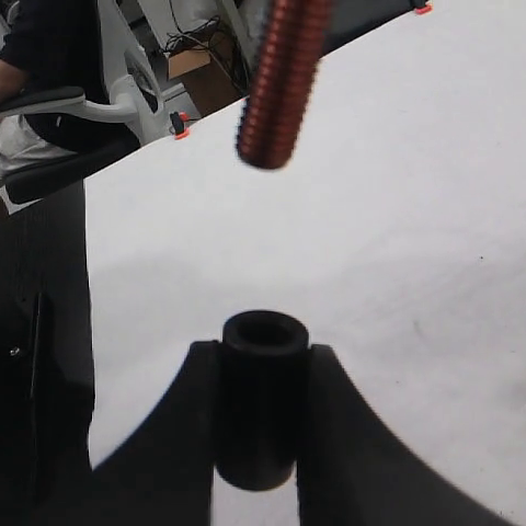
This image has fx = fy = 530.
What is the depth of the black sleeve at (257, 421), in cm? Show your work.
Physical size ≈ 3.7 cm
Opposite edges: (253, 491), (266, 310)
Apparent size = √((266 − 253)² + (491 − 310)²) = 181 px
Depth = focal length × physical size / apparent size = 530 × 3.7 / 181 = 10.8 cm
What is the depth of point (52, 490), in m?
0.329
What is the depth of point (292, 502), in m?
0.265
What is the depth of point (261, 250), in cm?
42.2
